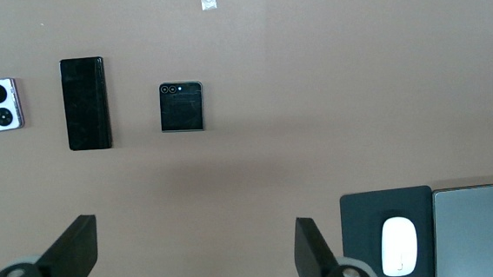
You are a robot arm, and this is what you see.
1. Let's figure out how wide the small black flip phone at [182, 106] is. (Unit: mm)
Roughly 73mm.
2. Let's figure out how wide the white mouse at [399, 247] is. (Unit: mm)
Roughly 62mm.
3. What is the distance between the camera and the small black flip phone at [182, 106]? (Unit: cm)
Roughly 57.4cm.
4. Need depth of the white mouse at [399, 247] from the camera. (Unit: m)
Roughly 0.592m.
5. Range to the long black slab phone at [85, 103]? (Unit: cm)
Roughly 57.0cm.
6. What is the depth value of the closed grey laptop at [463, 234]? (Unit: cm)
Roughly 59.2cm.
